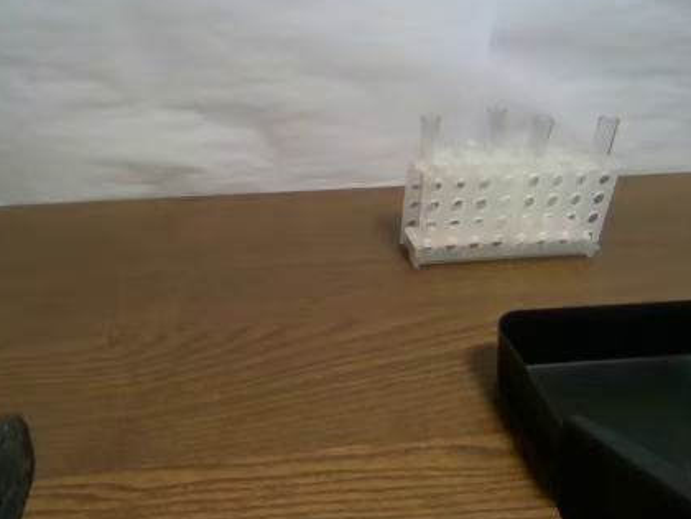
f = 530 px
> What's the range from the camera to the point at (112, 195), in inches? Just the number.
23.9
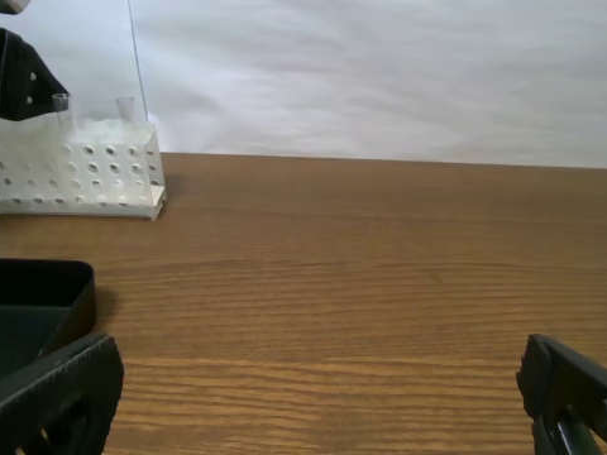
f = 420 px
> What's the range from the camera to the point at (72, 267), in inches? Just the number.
12.8
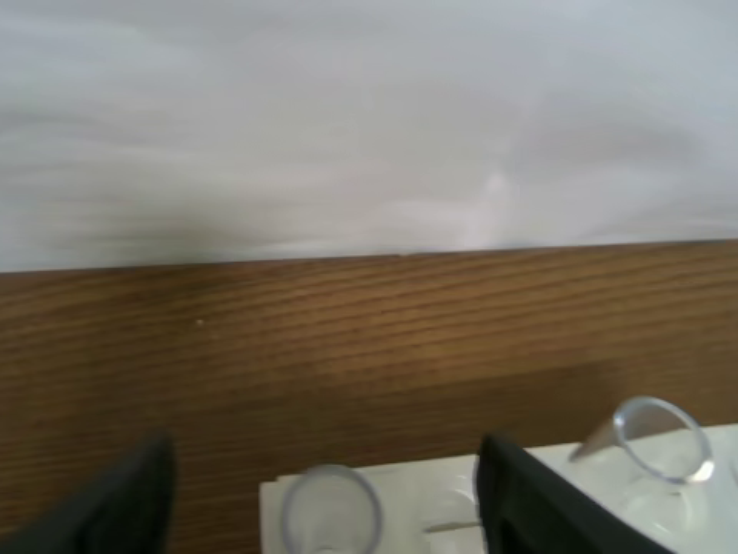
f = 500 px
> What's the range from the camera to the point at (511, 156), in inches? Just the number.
9.9
